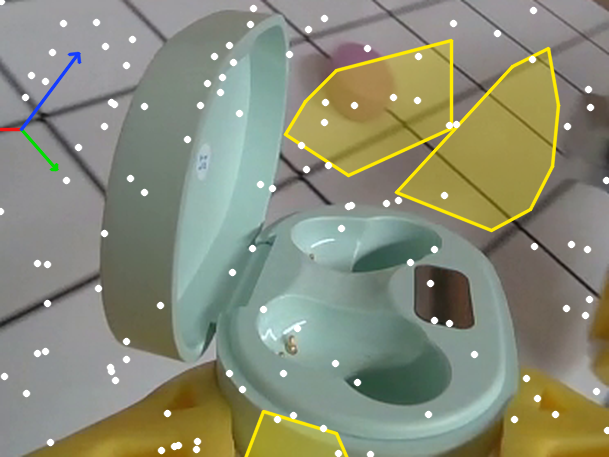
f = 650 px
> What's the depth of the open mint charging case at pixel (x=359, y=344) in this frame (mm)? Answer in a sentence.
The depth of the open mint charging case at pixel (x=359, y=344) is 89 millimetres.
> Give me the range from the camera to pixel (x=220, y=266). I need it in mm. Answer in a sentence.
The range from the camera to pixel (x=220, y=266) is 105 millimetres.
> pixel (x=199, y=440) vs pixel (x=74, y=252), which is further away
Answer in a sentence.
Checking pixel (x=199, y=440) against pixel (x=74, y=252), the farther from the camera turns out to be pixel (x=74, y=252).
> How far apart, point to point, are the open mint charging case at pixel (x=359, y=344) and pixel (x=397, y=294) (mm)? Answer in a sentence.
Pixel (x=397, y=294) lies at a distance from the open mint charging case at pixel (x=359, y=344) of about 9 millimetres.
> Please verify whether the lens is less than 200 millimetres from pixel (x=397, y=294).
Yes.
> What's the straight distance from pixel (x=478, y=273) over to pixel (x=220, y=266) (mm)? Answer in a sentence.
A straight line from pixel (x=478, y=273) to pixel (x=220, y=266) would be 41 millimetres long.
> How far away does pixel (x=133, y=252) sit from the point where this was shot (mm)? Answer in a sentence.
The camera sees pixel (x=133, y=252) at a depth of 79 millimetres.
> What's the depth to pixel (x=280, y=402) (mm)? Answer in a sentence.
The depth of pixel (x=280, y=402) is 75 millimetres.
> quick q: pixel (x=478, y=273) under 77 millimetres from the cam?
No.
